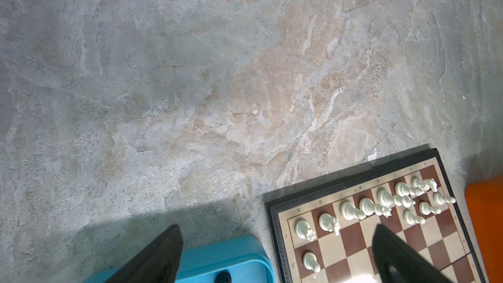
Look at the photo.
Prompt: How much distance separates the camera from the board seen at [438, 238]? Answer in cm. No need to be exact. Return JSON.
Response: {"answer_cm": 28}

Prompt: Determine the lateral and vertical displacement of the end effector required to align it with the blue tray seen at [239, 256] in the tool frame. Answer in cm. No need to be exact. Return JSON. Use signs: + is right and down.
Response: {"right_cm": -3, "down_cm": 10}

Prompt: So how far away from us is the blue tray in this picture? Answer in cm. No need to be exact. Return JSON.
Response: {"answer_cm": 19}

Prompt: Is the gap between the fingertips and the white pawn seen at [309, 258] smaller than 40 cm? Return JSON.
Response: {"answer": true}

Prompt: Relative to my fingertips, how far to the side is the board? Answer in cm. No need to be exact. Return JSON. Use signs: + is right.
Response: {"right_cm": 23}

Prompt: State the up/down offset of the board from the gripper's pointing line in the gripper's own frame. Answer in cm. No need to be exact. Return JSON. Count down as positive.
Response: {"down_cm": 18}

